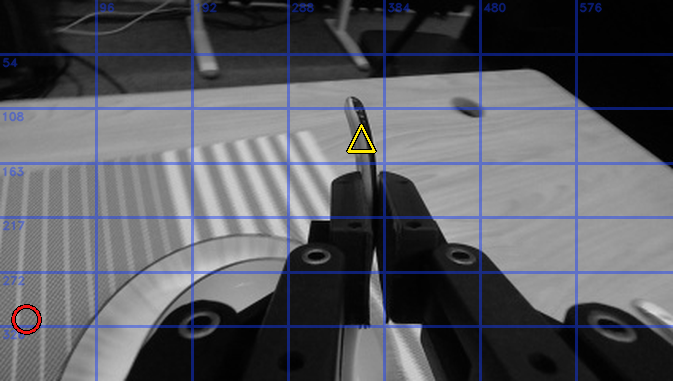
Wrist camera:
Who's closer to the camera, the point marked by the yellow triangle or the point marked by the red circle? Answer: the point marked by the yellow triangle
